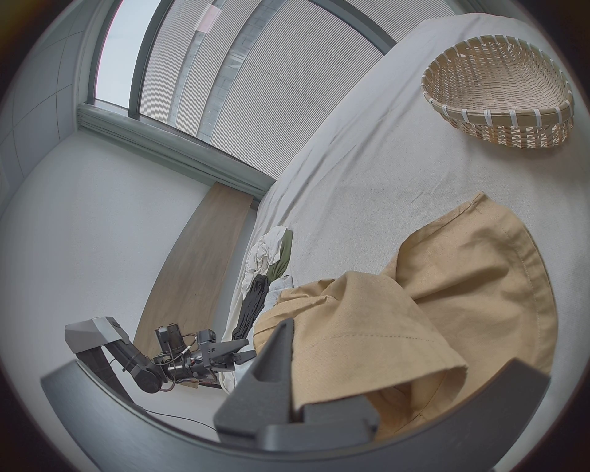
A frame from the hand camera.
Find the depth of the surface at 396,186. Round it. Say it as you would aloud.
Twenty-five centimetres.
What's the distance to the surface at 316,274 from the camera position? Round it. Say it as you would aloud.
Thirty-six centimetres.
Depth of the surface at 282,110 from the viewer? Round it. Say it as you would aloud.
Ninety-eight centimetres.
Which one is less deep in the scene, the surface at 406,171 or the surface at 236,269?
The surface at 406,171.
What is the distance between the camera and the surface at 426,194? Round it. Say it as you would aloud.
Twenty centimetres.
